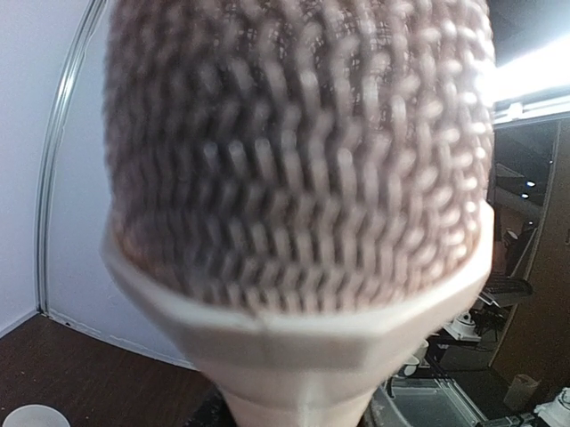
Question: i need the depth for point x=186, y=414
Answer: Maybe 65 mm.

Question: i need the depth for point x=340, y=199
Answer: Maybe 48 mm.

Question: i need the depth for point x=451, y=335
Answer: Maybe 1139 mm.

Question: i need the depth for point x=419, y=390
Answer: Maybe 735 mm.

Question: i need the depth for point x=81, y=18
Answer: Maybe 528 mm.

